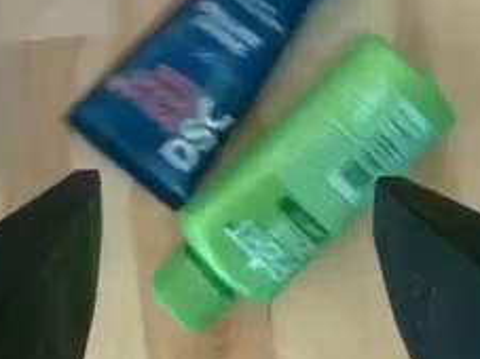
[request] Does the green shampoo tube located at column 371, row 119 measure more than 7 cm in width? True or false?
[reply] false
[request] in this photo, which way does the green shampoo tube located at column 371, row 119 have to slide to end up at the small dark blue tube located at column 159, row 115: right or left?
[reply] left
